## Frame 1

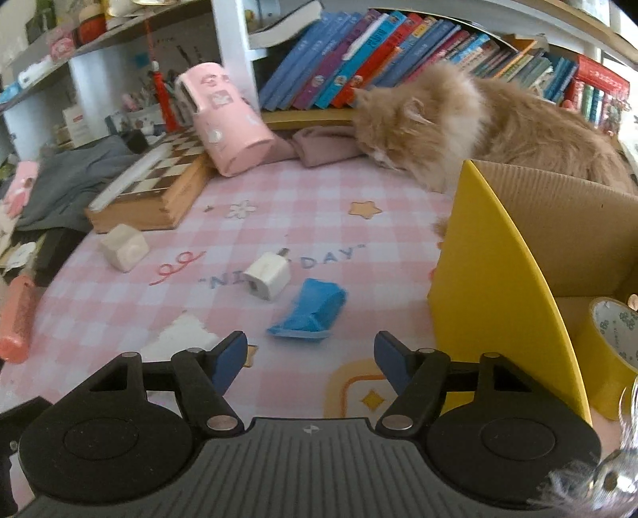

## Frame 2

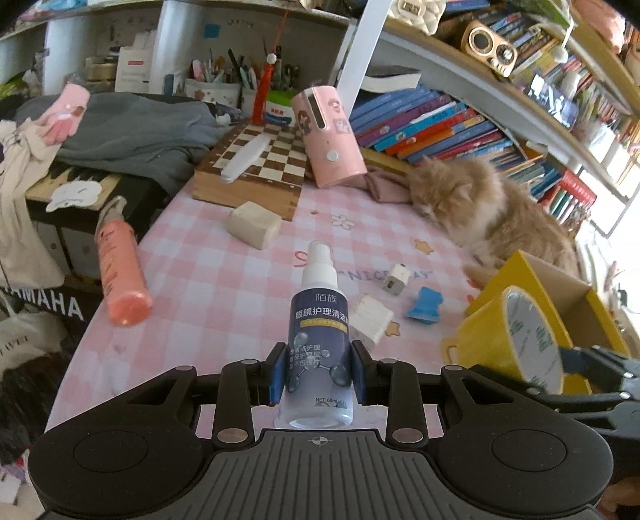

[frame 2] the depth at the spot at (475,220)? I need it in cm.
49.0

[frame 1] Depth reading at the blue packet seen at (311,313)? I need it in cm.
19.9

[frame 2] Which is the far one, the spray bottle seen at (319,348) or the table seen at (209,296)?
table

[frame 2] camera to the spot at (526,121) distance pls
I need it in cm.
64.7

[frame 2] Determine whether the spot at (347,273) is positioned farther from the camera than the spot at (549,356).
yes

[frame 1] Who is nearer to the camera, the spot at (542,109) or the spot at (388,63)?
spot at (542,109)

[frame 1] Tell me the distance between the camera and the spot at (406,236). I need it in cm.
27.8

